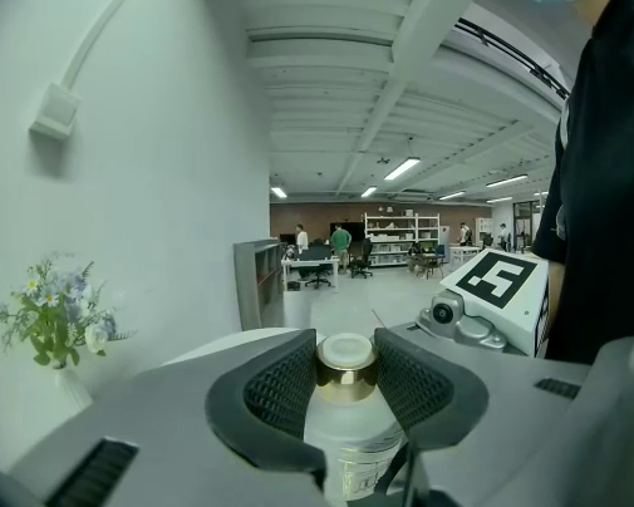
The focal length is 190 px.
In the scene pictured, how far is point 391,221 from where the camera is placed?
4663 millimetres

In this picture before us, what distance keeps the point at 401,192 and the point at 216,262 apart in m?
4.61

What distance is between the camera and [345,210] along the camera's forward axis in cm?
483.7

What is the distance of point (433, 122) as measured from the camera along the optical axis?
2.07m

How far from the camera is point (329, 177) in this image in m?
4.34

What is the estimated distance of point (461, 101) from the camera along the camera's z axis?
147.3 centimetres

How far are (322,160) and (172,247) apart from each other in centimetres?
365.9

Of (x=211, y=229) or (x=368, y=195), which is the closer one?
(x=211, y=229)

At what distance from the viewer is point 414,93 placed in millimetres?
1563

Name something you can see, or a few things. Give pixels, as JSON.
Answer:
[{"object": "small bottle", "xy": [352, 447]}]

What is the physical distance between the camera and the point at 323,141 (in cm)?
295.7

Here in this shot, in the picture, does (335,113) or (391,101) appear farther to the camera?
(335,113)

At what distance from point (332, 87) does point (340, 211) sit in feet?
10.97

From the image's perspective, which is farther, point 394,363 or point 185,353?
point 185,353

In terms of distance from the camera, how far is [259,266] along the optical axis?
1.47 metres

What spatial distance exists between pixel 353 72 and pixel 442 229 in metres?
4.46

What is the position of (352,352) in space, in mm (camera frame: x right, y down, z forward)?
(19, 56, 100)

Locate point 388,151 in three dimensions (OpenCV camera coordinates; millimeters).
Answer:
(1327, -1956, 3126)
